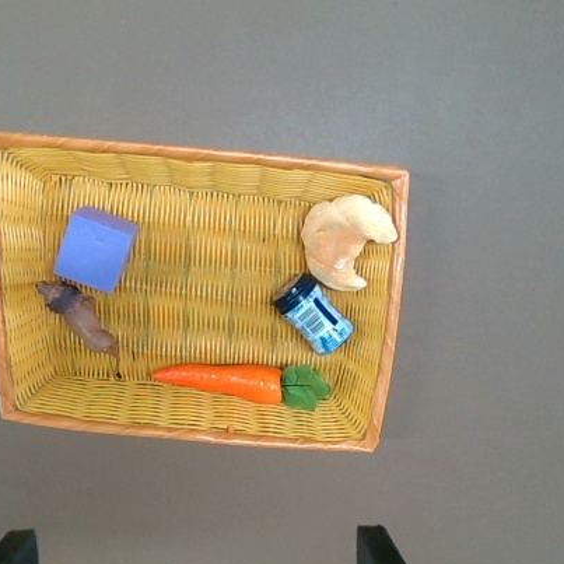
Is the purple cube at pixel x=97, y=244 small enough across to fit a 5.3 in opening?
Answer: yes
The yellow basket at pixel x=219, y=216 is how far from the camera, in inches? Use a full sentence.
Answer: The distance between the lens and the yellow basket at pixel x=219, y=216 is 22.1 in.
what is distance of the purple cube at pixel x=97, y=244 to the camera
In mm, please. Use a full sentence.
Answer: Looking through the camera, the purple cube at pixel x=97, y=244 is about 509 mm away.
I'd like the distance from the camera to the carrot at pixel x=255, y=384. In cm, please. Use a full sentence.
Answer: Looking through the camera, the carrot at pixel x=255, y=384 is about 57.5 cm away.
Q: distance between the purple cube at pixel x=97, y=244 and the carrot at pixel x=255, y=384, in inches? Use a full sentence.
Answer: As the crow flies, the purple cube at pixel x=97, y=244 to the carrot at pixel x=255, y=384 is 8.4 in.
